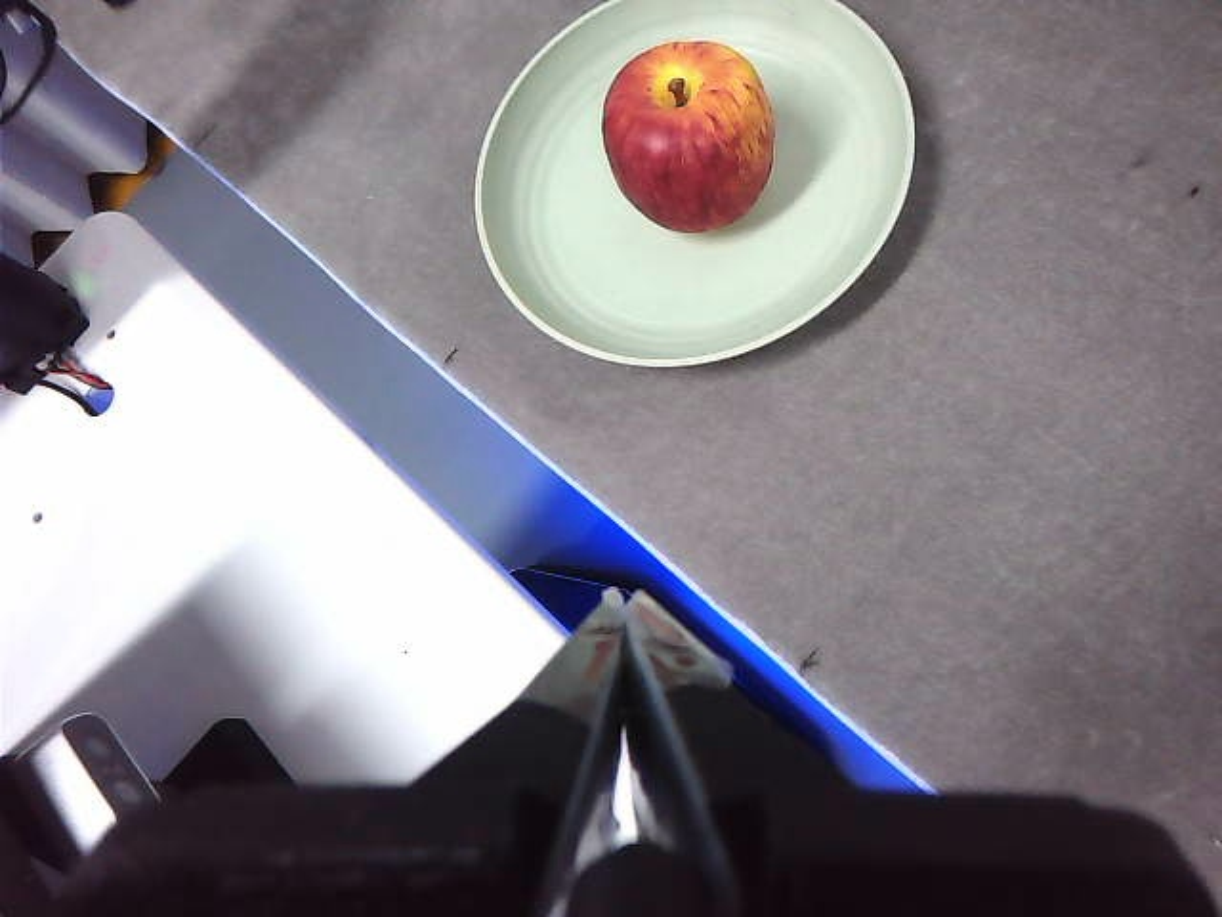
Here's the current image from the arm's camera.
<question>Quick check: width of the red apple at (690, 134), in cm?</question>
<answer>7.0 centimeters.</answer>
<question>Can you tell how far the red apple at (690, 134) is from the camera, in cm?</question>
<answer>33.7 centimeters.</answer>
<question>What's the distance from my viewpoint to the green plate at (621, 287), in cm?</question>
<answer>40.2 centimeters.</answer>
